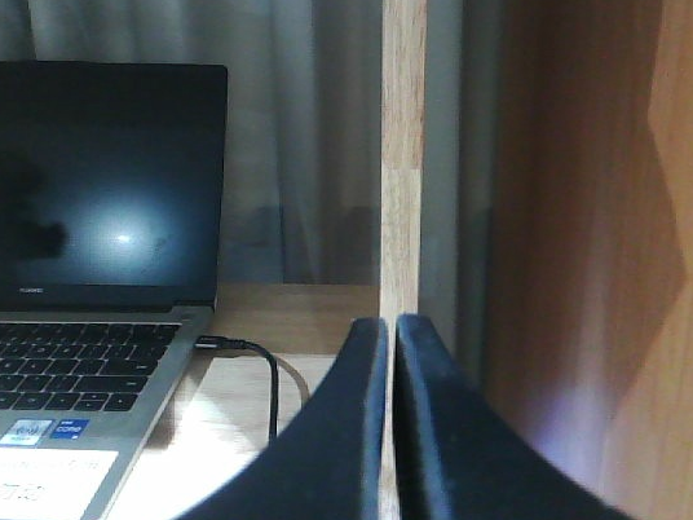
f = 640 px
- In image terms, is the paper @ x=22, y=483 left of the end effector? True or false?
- True.
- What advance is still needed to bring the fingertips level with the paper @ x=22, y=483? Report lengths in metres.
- 0.17m forward.
